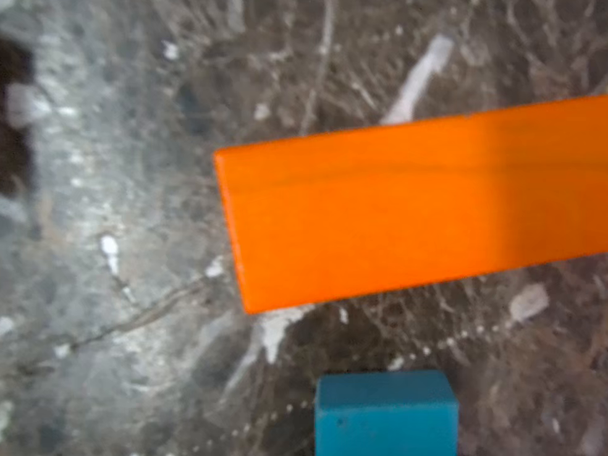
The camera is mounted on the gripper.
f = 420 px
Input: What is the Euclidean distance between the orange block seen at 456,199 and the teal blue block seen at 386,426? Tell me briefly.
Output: 4.3 cm
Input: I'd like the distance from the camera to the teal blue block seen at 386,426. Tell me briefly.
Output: Around 7.8 cm.
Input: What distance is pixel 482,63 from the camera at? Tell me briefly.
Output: I'd say 8.3 cm.
